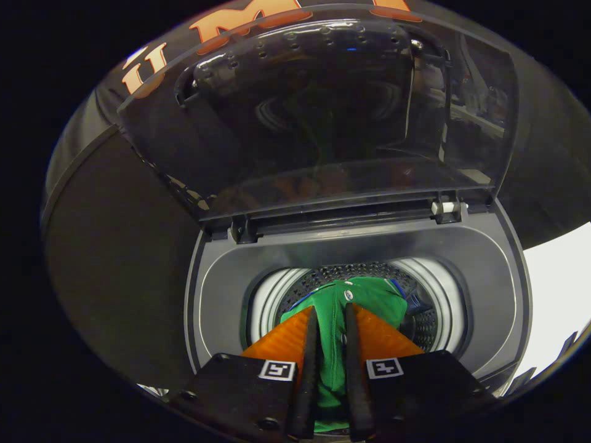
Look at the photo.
between the point at (256, 176) and the point at (430, 95) which is further from camera
Answer: The point at (256, 176).
what's the real distance the point at (278, 365) to the point at (256, 176)
Answer: ~199 mm.
Out of the point at (279, 231) and the point at (416, 130), which one is the farther away?
Answer: The point at (279, 231).
